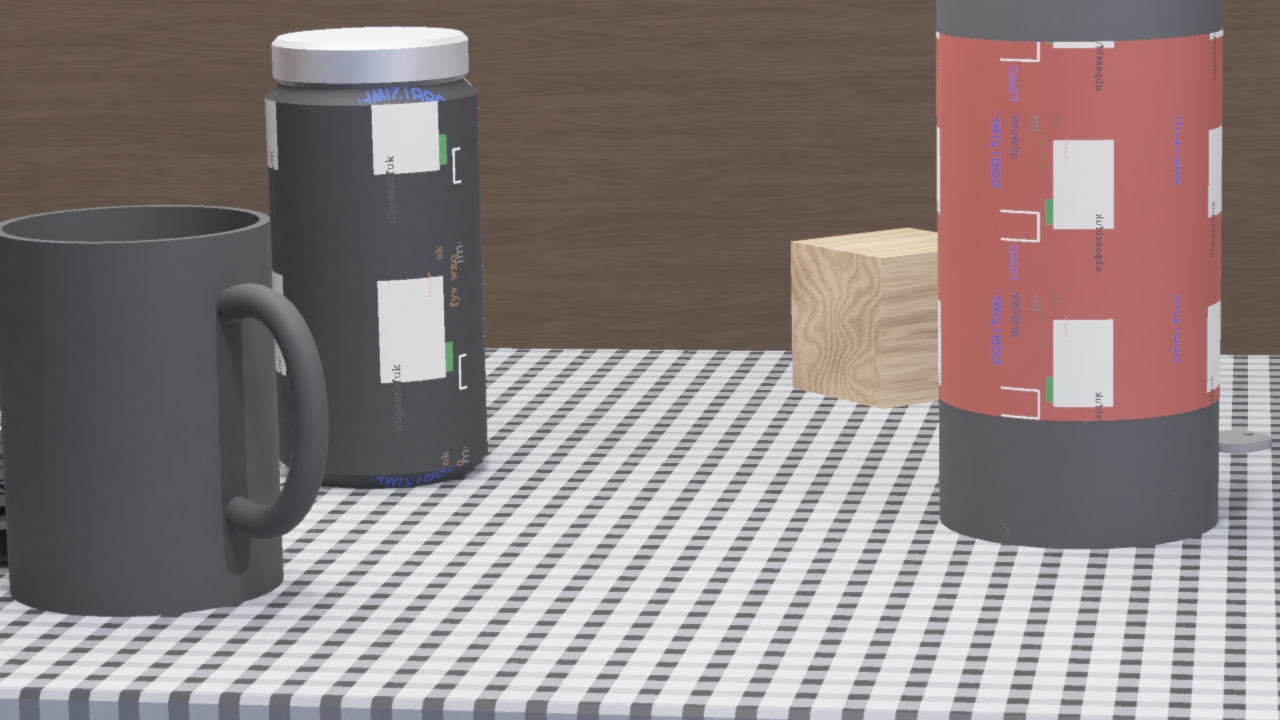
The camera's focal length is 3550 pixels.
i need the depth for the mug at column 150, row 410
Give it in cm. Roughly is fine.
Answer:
Somewhere near 102 centimeters.
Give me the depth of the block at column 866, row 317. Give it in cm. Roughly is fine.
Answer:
It's about 132 centimeters away.
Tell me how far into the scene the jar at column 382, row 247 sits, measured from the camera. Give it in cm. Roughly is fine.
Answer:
The depth is 117 centimeters.
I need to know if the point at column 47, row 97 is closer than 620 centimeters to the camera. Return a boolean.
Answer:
True
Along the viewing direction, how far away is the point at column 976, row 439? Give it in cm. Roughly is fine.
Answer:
110 centimeters.
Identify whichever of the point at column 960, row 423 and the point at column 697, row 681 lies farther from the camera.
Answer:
The point at column 960, row 423, it's more distant.
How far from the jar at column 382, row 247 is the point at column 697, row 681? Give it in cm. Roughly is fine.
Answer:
That's roughly 28 centimeters.
